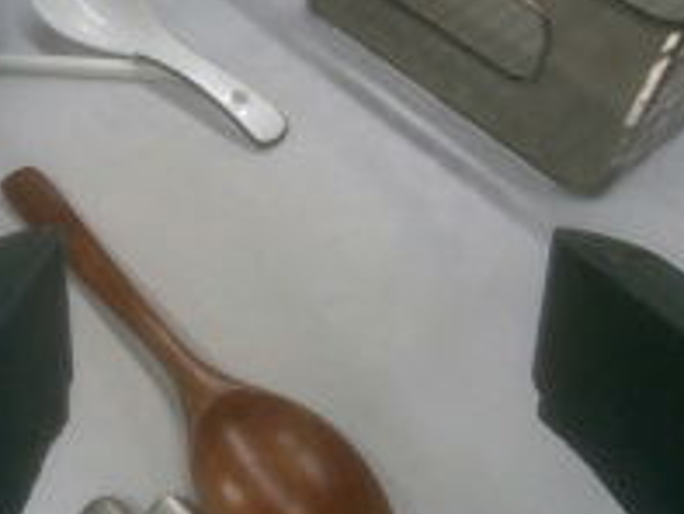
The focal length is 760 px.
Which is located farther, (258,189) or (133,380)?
(258,189)

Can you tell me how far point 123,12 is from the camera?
1.002 feet

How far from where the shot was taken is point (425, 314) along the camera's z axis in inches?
9.68

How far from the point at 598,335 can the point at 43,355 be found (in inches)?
2.54

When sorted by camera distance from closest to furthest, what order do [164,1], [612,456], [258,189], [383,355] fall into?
[612,456] < [383,355] < [258,189] < [164,1]

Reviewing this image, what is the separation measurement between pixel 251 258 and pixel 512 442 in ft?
0.321

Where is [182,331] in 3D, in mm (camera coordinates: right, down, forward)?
(-51, 24, 236)

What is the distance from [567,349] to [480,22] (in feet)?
0.813

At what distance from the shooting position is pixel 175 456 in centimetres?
21.3

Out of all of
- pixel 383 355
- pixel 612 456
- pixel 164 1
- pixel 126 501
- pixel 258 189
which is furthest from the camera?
pixel 164 1

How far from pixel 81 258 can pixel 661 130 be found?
0.656 ft

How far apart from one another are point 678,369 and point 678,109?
8.41 inches

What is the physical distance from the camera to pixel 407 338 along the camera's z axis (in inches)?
9.48

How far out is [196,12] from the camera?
32.3 cm

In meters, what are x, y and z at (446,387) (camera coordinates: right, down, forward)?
(0.030, 0.038, 0.232)

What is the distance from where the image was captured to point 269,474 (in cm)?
18.7

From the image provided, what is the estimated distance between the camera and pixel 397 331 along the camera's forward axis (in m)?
0.241

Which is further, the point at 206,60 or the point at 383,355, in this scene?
the point at 206,60

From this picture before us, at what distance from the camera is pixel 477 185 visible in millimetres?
277

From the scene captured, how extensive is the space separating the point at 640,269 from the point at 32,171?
0.223m

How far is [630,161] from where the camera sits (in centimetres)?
27.0

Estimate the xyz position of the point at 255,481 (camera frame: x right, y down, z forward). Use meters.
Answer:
(-0.022, 0.055, 0.186)

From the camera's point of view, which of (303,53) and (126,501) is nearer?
(126,501)
